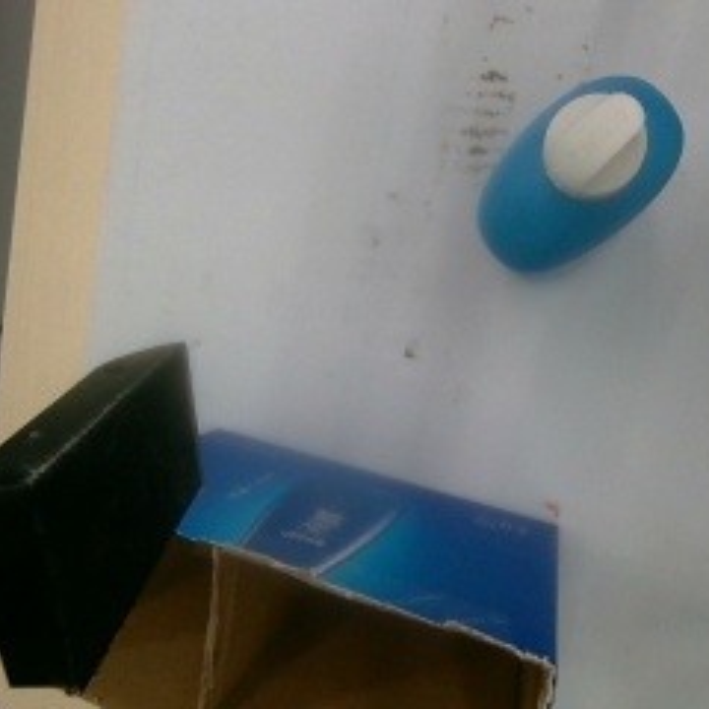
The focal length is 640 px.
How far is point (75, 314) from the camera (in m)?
0.488
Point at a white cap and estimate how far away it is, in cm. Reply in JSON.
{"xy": [595, 137], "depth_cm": 20.1}
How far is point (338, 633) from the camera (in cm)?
40.5
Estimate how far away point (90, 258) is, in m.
0.478
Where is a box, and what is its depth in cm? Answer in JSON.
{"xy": [350, 592], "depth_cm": 27.1}
